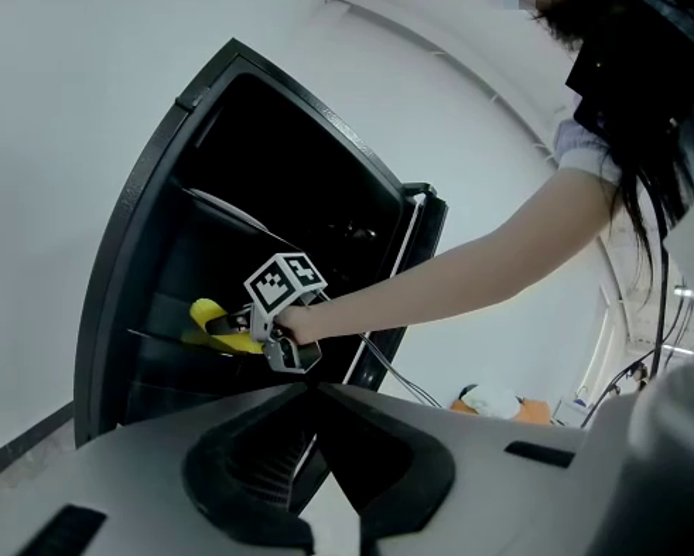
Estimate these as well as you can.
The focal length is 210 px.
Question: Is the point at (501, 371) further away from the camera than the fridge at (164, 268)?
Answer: Yes.

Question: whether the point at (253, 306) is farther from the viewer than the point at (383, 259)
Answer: No.

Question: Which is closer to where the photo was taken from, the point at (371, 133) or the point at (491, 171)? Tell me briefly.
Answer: It's the point at (371, 133).

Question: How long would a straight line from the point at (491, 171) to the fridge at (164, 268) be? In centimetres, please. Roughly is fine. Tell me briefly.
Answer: About 177 centimetres.

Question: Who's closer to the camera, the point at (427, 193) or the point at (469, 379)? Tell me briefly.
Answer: I'd say the point at (427, 193).

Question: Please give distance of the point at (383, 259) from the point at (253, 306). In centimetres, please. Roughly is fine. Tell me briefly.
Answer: ~22 centimetres

